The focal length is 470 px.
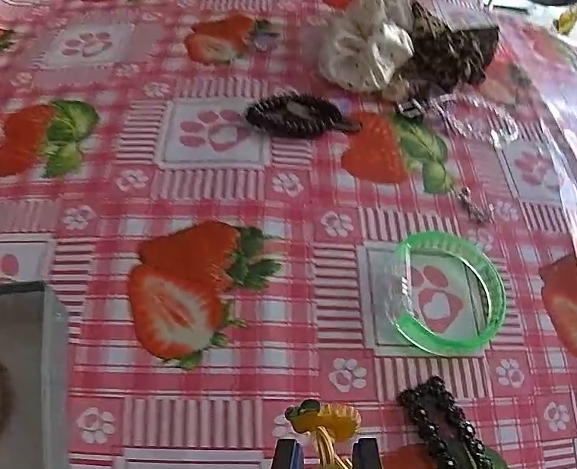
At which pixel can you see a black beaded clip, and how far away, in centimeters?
[450, 460], 20.0 centimeters

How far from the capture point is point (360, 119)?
1.131 ft

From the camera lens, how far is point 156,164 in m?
0.296

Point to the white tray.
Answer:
(51, 422)

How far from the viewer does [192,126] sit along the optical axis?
1.048 feet

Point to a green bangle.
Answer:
[450,293]

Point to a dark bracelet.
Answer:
[294, 115]

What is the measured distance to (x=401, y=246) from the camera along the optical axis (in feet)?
0.852

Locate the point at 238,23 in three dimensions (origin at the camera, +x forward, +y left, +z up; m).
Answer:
(0.407, 0.049, 0.199)

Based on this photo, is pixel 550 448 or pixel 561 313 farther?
pixel 561 313

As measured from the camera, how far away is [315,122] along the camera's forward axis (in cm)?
32.4

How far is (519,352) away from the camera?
24.9 centimetres

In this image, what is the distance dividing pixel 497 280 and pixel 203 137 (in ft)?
0.690

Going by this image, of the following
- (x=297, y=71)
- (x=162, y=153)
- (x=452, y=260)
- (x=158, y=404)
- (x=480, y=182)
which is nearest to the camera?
(x=158, y=404)

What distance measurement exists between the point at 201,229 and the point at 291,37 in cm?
22.6

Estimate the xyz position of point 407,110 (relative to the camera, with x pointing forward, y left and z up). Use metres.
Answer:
(0.351, -0.089, 0.099)

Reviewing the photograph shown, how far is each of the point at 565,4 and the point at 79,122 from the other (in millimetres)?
1714

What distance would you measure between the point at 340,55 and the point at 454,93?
0.338 feet

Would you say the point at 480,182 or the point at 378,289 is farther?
the point at 480,182

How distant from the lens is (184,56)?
14.56 inches

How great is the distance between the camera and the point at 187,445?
0.658ft
